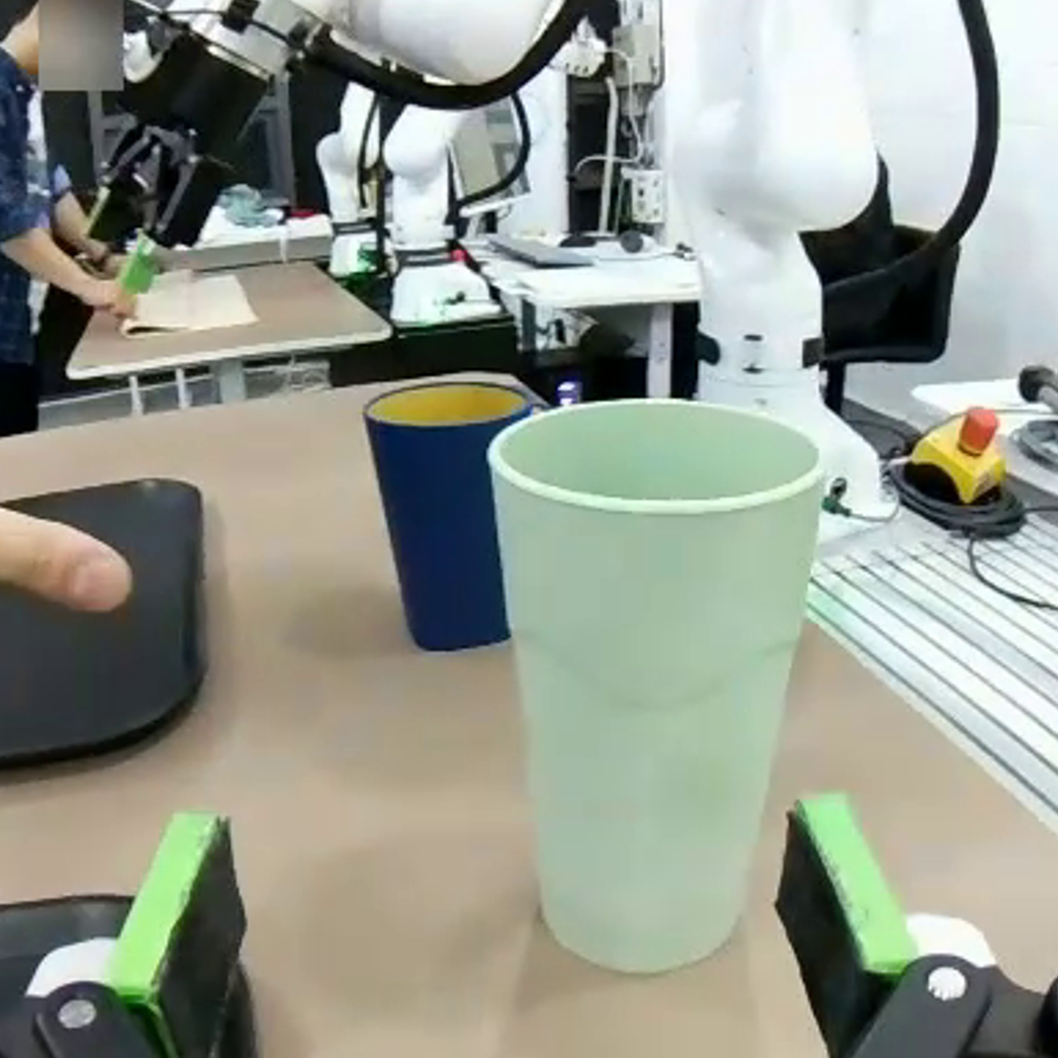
**Question:** Does the tumbler at pixel [663, 674] measure less than 3 centimeters from side to side? Reply YES or NO. If it isn't there, say "null".
**Answer:** NO

**Question:** Quick one: depth of the mug at pixel [443, 509]? If it isn't there, say "null".
**Answer:** 44.8 centimeters

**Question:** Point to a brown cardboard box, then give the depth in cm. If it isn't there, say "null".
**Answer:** null

